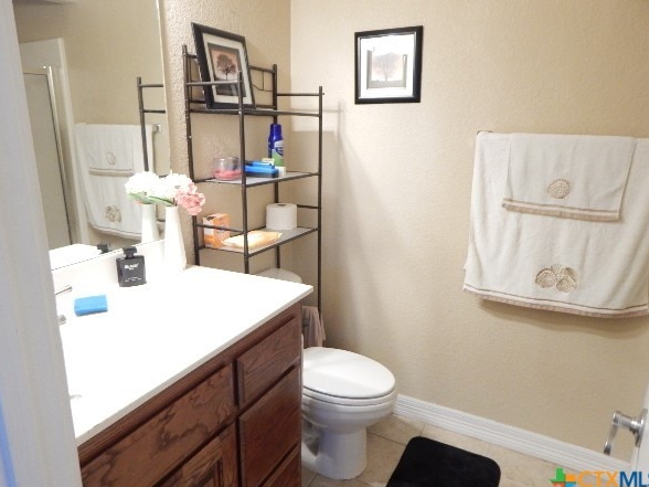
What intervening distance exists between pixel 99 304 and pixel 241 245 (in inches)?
22.7

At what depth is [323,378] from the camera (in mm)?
1752

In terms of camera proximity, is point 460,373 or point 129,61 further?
point 460,373

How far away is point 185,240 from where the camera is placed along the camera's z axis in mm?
1762

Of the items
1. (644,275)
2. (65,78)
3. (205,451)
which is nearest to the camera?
(205,451)

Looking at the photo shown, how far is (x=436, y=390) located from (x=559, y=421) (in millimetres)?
529

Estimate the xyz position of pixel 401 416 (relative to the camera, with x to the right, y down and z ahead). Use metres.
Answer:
(0.39, 0.87, 2.27)

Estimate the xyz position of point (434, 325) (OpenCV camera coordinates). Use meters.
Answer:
(0.51, 0.38, 2.10)

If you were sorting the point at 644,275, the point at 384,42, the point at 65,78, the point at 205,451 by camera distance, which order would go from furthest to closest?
the point at 384,42, the point at 644,275, the point at 65,78, the point at 205,451

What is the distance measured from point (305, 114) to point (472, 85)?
70 cm

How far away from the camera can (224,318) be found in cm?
126

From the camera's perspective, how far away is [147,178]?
1.53 meters

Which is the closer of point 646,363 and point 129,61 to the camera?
point 129,61

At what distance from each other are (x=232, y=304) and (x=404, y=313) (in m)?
1.04

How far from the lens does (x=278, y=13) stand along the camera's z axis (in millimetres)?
2044

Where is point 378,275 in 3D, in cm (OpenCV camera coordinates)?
(26, 15, 218)

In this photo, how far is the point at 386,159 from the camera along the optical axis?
204 centimetres

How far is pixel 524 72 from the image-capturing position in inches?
67.8

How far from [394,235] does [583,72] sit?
3.16ft

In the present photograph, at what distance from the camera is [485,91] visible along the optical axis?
180 centimetres

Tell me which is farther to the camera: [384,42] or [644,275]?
[384,42]

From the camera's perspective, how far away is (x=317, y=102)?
7.06 ft

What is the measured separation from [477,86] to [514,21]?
0.26 m
